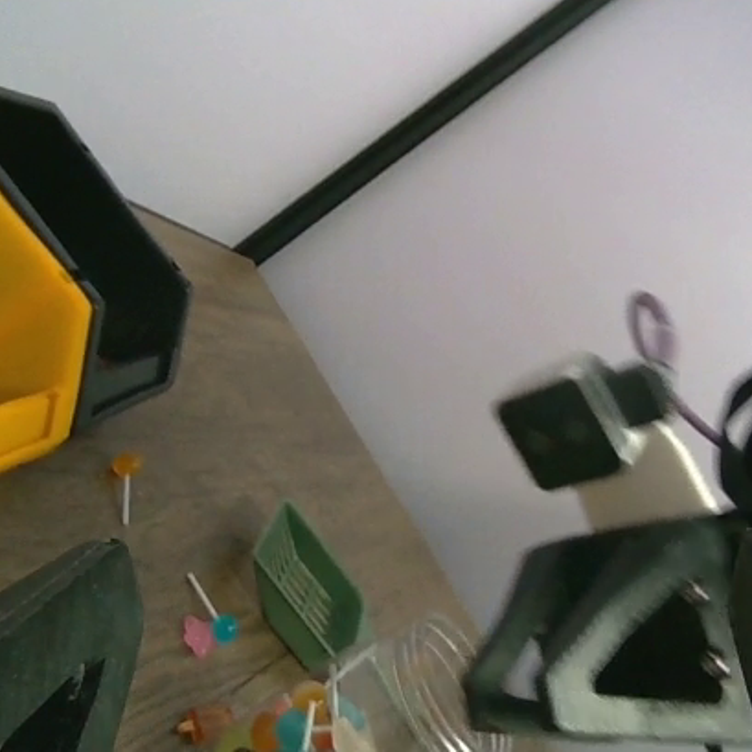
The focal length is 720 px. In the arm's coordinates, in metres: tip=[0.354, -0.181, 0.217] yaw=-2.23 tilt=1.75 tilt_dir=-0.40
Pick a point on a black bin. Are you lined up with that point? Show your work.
Black bin: at (21, 136)
Where the gripper would land, going straight down: left of the picture
Offset right in the picture ≈ -0.223 m (measured in the arm's xy plane; from this camera angle, the point appears right of the landing spot)
Offset up in the picture ≈ 0.332 m
Picture right, in the arm's axes = (cos(yaw), sin(yaw)) = (cos(-2.23), sin(-2.23)) = (-0.612, -0.790)
Picture up, in the arm's axes = (-sin(yaw), cos(yaw)) = (0.790, -0.612)
Move = offset right × picture right + offset up × picture up = -0.223 × (-0.612, -0.790) + 0.332 × (0.790, -0.612) = (0.399, -0.027) m
New position = tip + move = (0.354, -0.181) + (0.399, -0.027) = (0.753, -0.208) m
Length of the move = √(0.399² + (-0.027)²) = 0.400 m
Lined up (within 0.02 m)? 0.400 ≥ 0.02, so no
